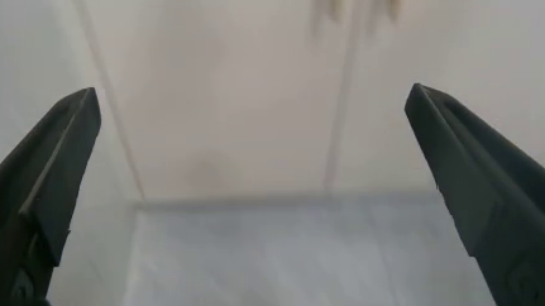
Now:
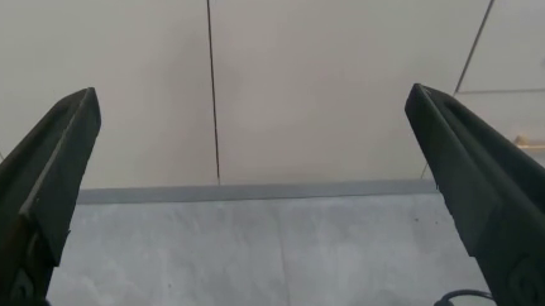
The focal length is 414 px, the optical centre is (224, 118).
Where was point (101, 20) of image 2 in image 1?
[255, 68]
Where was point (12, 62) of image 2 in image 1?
[166, 102]
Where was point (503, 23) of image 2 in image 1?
out of view
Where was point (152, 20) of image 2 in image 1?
[300, 67]
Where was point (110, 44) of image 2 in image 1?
[258, 87]
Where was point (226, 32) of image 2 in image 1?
[365, 75]
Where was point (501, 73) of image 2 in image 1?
out of view
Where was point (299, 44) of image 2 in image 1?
[426, 84]
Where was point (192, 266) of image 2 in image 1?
[303, 271]
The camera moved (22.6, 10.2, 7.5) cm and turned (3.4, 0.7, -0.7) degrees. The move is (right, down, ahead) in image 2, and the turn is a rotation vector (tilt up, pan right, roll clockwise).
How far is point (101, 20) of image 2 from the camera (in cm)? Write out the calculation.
Match in image 1: (255, 68)
Lens distortion: small
Without the rotation = (255, 68) rotated by (-3.4, -0.7, 0.7) degrees = (250, 93)
Parallax in x = 250 − 101 = 149 px
Pixels from centre = 250 − 224 = 26 px
Depth = (focal length × move right − pixels from centre × move ahead) ÷ parallax = (414 × 22.6 − 26 × 7.5) ÷ 149 = (9356.4 − 195) ÷ 149 = 9161.4 ÷ 149 = 61.5 cm
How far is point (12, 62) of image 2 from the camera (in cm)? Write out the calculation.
Match in image 1: (166, 102)
Lens distortion: small
Without the rotation = (166, 102) rotated by (-3.4, -0.7, 0.7) degrees = (161, 126)
Parallax in x = 161 − 12 = 149 px
Pixels from centre = 161 − 224 = -63 px
Depth = (focal length × move right − pixels from centre × move ahead) ÷ parallax = (414 × 22.6 − (-63) × 7.5) ÷ 149 = (9356.4 − (-472.5)) ÷ 149 = 9828.9 ÷ 149 = 66.0 cm
